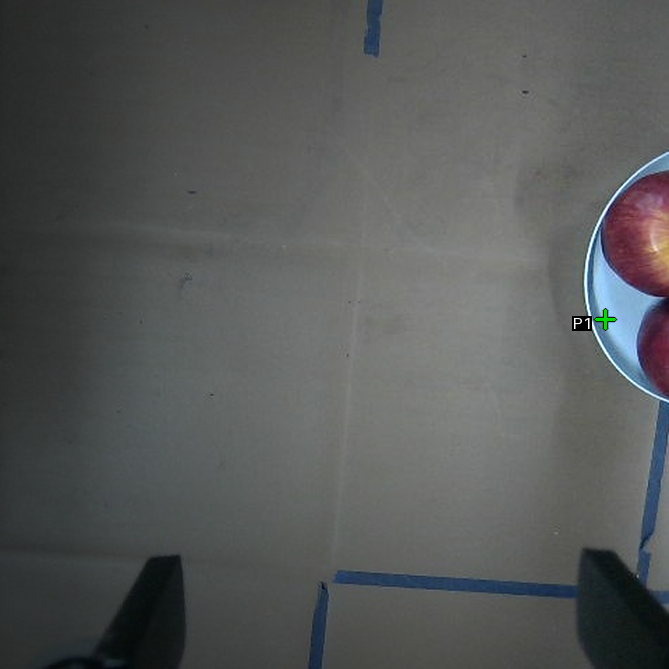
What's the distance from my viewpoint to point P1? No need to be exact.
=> 46cm
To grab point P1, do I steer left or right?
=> right
